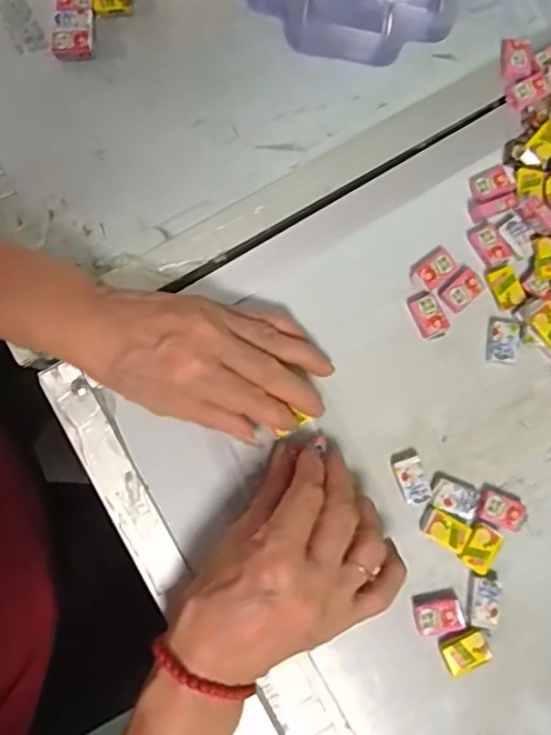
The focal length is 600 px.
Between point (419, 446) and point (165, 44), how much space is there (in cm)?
31.4

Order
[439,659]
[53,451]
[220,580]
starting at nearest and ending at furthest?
[220,580] < [439,659] < [53,451]

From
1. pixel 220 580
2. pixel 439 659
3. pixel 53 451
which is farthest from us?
pixel 53 451

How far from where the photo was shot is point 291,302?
0.378 metres

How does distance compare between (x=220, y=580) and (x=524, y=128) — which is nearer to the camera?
(x=220, y=580)

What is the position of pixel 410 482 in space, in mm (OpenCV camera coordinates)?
(79, 65, 362)

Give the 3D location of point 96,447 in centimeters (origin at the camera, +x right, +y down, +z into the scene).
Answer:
(-10.5, 4.5, 36.0)

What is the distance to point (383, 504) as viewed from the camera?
0.367m

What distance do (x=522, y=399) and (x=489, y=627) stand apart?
0.430 ft

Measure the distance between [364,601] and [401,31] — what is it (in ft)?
1.133

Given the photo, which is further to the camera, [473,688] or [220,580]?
[473,688]

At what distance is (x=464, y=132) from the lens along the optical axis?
15.28 inches

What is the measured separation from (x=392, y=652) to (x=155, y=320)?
9.05 inches

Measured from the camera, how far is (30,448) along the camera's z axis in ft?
1.724

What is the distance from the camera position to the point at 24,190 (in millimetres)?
373

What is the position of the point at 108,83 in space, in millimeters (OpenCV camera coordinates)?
(-112, -191, 380)

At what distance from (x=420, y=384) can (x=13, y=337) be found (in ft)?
0.778

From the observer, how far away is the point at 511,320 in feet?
1.226

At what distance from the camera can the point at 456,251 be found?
14.92 inches

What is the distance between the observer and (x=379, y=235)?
375 millimetres

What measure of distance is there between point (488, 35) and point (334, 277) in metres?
0.211

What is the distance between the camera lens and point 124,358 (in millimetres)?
314

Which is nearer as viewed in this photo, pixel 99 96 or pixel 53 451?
pixel 99 96
